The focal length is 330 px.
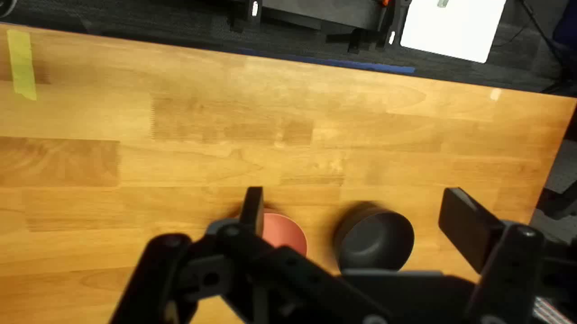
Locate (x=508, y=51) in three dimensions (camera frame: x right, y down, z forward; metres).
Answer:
(1.140, -0.586, 1.729)

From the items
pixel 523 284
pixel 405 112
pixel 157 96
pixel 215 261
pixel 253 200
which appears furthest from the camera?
pixel 405 112

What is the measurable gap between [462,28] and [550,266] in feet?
2.232

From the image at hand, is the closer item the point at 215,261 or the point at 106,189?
the point at 215,261

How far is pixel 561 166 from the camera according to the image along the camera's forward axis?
4.560ft

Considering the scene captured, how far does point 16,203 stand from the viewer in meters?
0.497

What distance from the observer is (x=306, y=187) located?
0.637 meters

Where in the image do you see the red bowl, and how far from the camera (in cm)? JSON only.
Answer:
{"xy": [285, 232], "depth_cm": 63.8}

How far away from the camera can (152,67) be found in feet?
1.599

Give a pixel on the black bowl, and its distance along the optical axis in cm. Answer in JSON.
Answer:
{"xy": [376, 241], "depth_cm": 72.6}

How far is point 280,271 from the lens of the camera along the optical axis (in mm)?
87

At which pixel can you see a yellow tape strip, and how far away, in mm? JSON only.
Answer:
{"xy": [21, 65], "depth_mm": 440}

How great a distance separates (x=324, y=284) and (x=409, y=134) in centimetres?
63.2

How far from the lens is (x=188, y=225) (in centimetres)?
59.1

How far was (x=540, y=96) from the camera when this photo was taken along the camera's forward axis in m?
0.732

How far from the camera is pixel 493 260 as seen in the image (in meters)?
0.092

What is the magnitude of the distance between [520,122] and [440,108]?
9.01 inches

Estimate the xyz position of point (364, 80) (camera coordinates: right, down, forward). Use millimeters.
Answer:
(133, -150, 595)

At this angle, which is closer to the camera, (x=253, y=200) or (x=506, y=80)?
(x=253, y=200)

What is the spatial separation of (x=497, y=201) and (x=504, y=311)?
0.873 m
